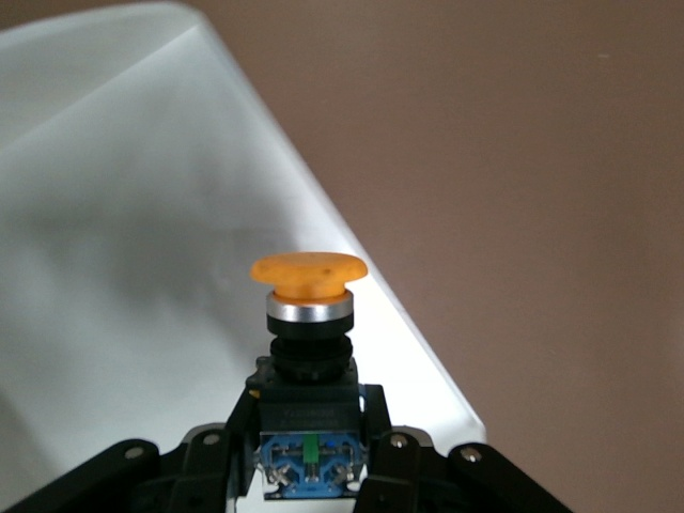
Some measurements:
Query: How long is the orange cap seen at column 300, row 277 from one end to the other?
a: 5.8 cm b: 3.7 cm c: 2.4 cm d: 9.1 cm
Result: b: 3.7 cm
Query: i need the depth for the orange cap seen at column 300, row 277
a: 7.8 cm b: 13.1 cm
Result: b: 13.1 cm
